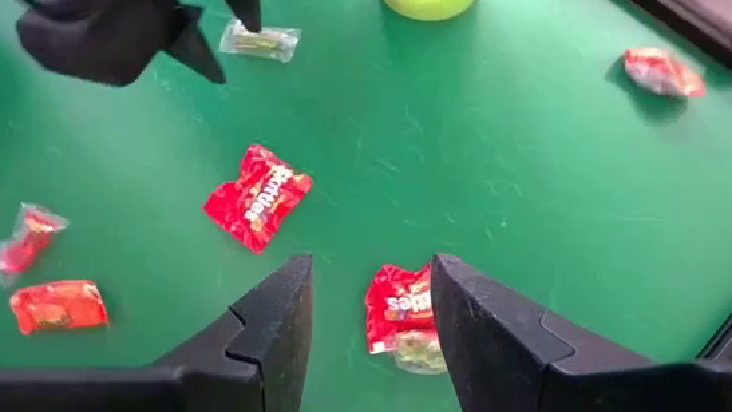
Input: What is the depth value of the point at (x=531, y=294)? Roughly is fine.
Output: Approximately 37 cm.
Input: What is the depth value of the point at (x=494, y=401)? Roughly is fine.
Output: Approximately 8 cm.
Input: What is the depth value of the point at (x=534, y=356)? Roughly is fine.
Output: Approximately 6 cm.
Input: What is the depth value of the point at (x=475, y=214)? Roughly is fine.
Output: Approximately 39 cm.
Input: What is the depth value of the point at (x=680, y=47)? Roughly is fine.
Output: Approximately 44 cm.
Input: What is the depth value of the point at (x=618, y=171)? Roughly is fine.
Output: Approximately 40 cm.
